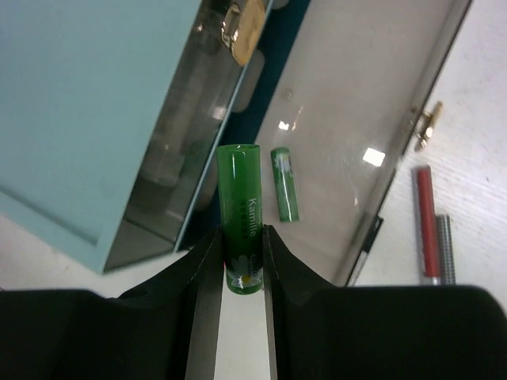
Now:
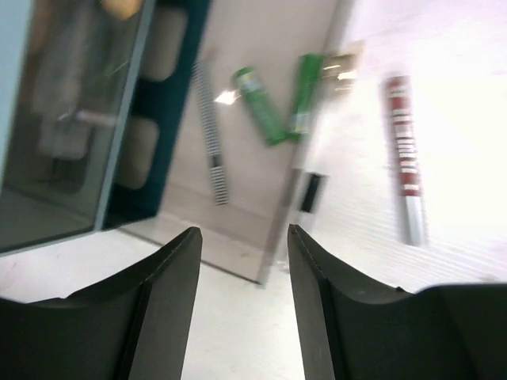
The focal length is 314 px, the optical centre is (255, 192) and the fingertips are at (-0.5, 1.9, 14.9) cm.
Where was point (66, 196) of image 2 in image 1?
[151, 217]
